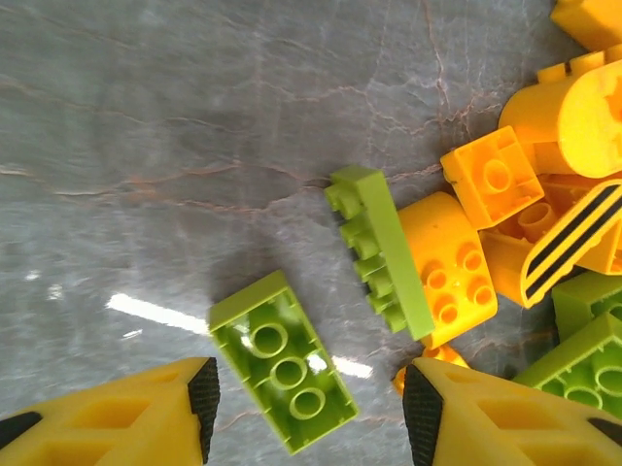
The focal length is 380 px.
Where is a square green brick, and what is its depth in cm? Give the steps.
Pixel: (588, 295)
Edge pixels: (578, 275), (594, 317)
Size in pixels = √((594 - 578)² + (317 - 275)²) = 45 px
Real size ≈ 2.1 cm
Depth = focal length · real size / size in pixels = 380 · 2.1 / 45 = 17.7 cm
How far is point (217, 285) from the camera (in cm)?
15.0
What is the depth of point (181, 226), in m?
0.14
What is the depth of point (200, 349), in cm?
15.4
